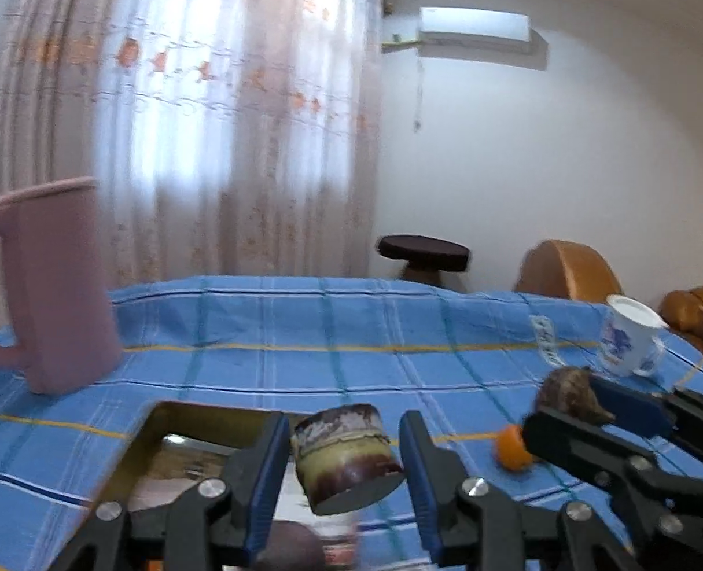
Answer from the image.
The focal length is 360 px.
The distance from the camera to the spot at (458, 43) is 212.1 centimeters.
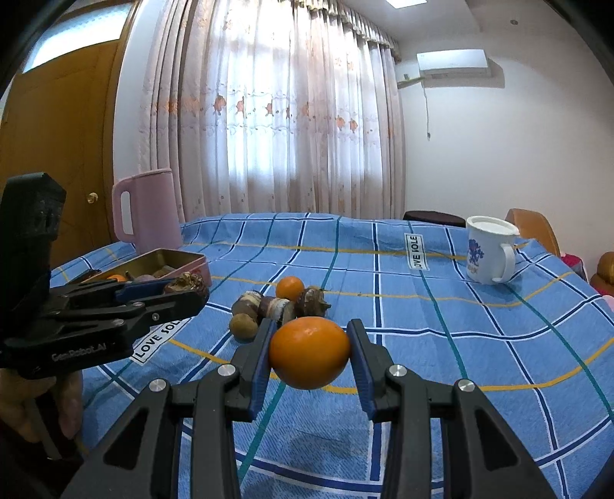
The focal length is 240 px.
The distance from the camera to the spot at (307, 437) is 12.4 centimeters.
